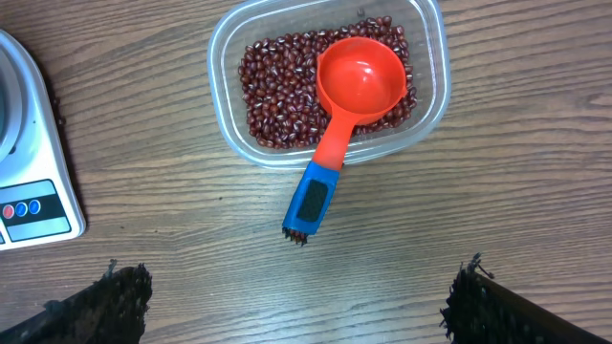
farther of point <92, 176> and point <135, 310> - Point <92, 176>
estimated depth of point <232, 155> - 29.6 cm
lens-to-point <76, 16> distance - 29.4 cm
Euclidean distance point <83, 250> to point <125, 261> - 4.7 cm
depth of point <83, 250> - 32.0 cm
